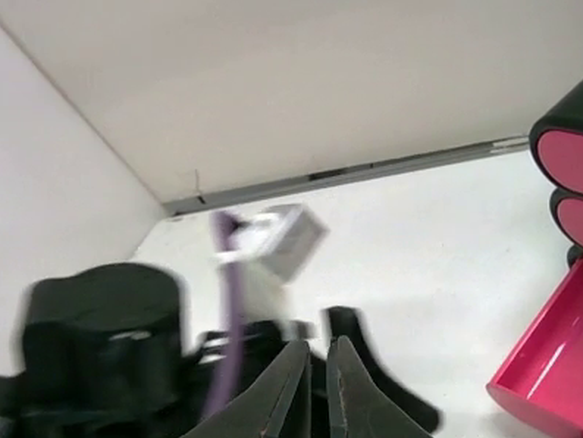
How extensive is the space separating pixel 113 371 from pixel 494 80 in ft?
1.90

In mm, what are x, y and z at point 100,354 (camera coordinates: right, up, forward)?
(-79, -57, 244)

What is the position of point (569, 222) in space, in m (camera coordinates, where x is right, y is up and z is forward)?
(0.204, -0.002, 0.411)

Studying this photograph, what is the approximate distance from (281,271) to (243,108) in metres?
0.58

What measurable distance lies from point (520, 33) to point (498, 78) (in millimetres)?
60

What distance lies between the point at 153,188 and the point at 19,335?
32.69 inches

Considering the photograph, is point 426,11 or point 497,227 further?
point 426,11

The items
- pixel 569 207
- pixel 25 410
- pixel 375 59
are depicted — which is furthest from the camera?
pixel 375 59

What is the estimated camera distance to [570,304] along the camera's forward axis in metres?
0.43

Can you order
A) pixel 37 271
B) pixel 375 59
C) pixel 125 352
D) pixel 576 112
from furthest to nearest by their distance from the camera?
pixel 37 271 → pixel 375 59 → pixel 576 112 → pixel 125 352

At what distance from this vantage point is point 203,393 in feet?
0.90

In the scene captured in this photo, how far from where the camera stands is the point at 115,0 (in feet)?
2.67

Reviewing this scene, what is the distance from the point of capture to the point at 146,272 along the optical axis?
0.883ft

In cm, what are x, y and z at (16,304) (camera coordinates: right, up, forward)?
(-39.4, -12.5, 85.9)

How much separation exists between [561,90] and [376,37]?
0.732ft

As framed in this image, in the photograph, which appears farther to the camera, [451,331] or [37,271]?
[37,271]

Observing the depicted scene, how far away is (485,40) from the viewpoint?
0.65 m

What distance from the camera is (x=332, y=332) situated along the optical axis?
0.31 metres

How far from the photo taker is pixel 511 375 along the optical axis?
16.27 inches

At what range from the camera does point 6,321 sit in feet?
2.77

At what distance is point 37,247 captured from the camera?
0.90 m

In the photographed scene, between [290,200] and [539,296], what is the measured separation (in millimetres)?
449
